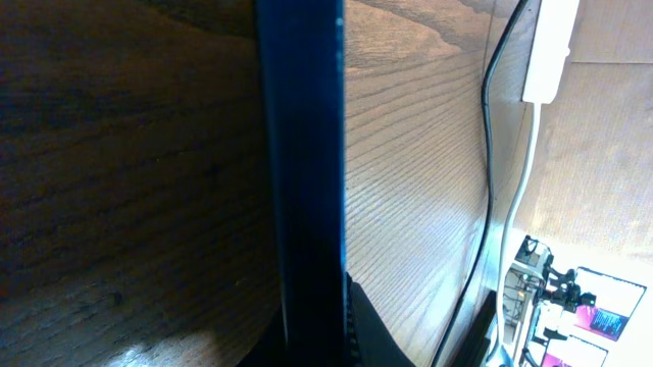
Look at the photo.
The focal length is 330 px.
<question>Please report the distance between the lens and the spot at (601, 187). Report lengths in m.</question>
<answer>0.720</answer>
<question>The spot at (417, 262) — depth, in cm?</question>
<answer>22.0</answer>
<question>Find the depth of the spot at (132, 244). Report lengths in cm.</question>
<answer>7.0</answer>
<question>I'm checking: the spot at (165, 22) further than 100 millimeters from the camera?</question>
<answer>no</answer>
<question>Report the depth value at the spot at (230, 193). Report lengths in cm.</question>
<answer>8.7</answer>
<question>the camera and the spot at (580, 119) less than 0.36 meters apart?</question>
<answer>no</answer>
